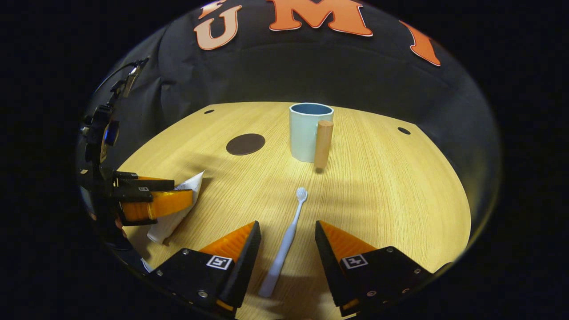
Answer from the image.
Q1. Point (320, 208) or point (214, 171), which one's closer? Reply in plain English.
A1. Point (320, 208) is closest.

Q2. Tell me the distance from the viewpoint to point (350, 138). Reply in plain English.
A2. Somewhere near 12.8 in.

Q3. What's the camera's distance to point (302, 229)? Reply in plain English.
A3. 6.4 in.

Q4. Has point (379, 114) got more than 10 in of space between it and the camera? Yes or no?
A4. yes

